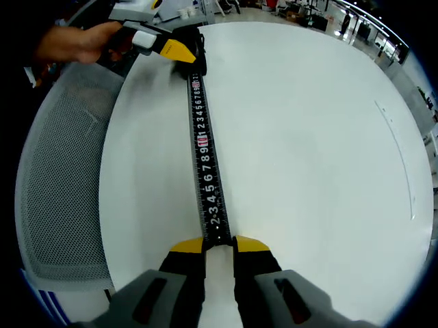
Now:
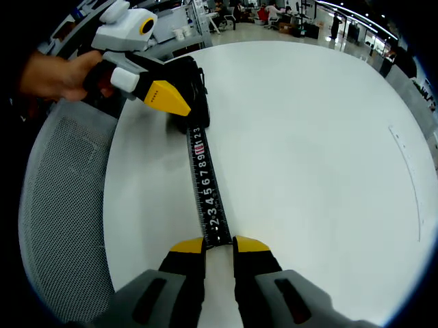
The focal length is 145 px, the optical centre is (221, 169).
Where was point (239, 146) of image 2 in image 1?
[228, 87]
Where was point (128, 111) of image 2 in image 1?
[135, 72]
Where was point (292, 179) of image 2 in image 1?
[270, 109]
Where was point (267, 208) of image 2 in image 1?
[248, 127]
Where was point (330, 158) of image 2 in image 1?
[307, 102]
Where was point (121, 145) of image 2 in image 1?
[128, 94]
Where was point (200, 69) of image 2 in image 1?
[202, 34]
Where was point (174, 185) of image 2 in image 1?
[173, 112]
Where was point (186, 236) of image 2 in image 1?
[177, 148]
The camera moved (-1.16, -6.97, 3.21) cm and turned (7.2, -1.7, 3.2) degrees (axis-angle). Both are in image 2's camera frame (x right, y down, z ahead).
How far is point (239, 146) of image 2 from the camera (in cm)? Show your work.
In image 1: (228, 87)
Lens distortion: too large to triangulate
Estimated depth ~ 16.9 cm
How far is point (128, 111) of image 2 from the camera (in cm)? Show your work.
In image 1: (135, 72)
Lens distortion: too large to triangulate
Estimated depth ~ 25.2 cm
